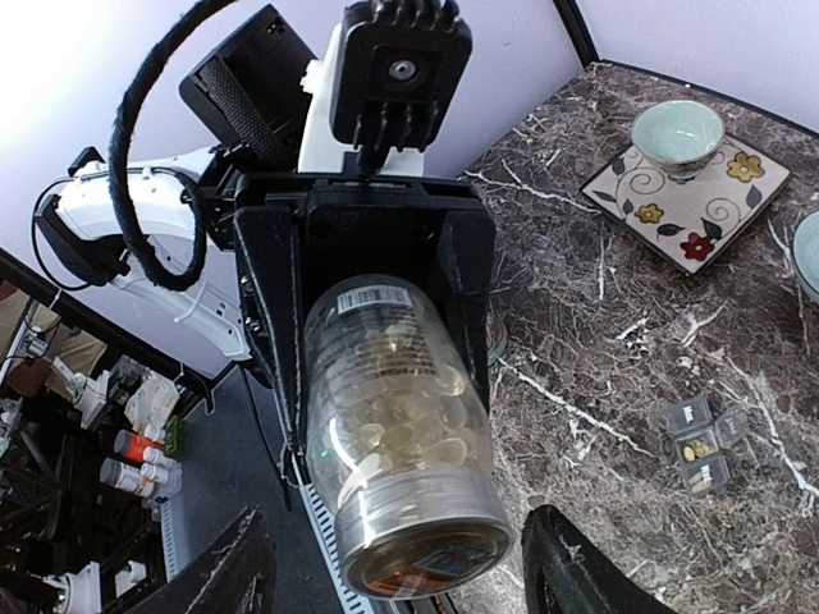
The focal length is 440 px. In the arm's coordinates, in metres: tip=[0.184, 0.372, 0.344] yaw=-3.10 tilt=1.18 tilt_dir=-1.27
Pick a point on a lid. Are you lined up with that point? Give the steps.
Lid: pixel (689, 415)
Going straight down, the gripper lands at: (398, 529)
Error right in the picture ~ 0.105 m
Error up in the picture ~ 0.106 m
Picture right, in the arm's axes = (cos(yaw), sin(yaw)) = (cos(-3.10), sin(-3.10)) = (-0.999, -0.042)
Picture up, in the arm's axes = (-sin(yaw), cos(yaw)) = (0.042, -0.999)
Move = error right * picture right + error up * picture up = 0.105 * (-0.999, -0.042) + 0.106 * (0.042, -0.999) = (-0.100, -0.110) m
Goal = tip + move = (0.184, 0.372) + (-0.100, -0.110) = (0.084, 0.262) m
Length of the move = sqrt((-0.100)**2 + (-0.110)**2) = 0.149 m
Lined up (within 0.02 m)? 0.149 >= 0.02, so no
